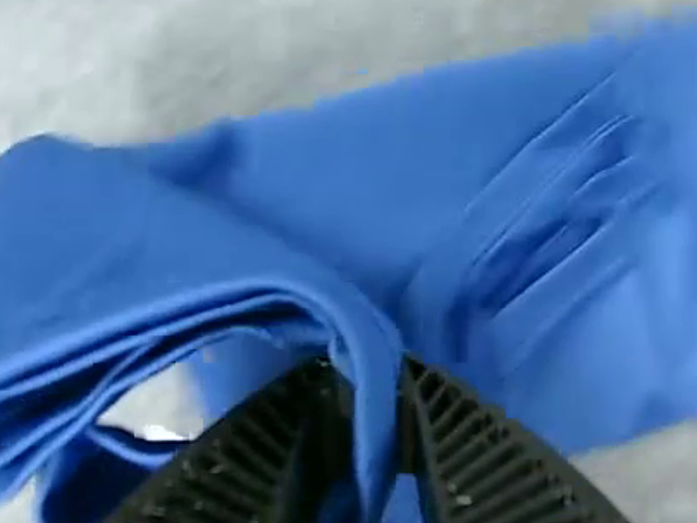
**Question:** Of the two, point (338, 446) and point (302, 83), which is closest to the camera?
**Answer:** Point (338, 446)

**Question:** what depth is point (88, 140) at
**Answer:** About 25.8 centimetres

**Question:** How far would I have to move to get from point (487, 451) to point (338, 446) in a straight line?
**Answer:** About 2.8 centimetres

**Question:** Compared to point (487, 451), how much farther from the lens is point (143, 136)?
**Answer:** About 15.5 centimetres

**Question:** How far from the camera would you say point (307, 4) is?
**Answer:** About 25.8 centimetres

**Question:** From this vantage point, how far off is point (31, 71)?
**Answer:** About 25.8 centimetres

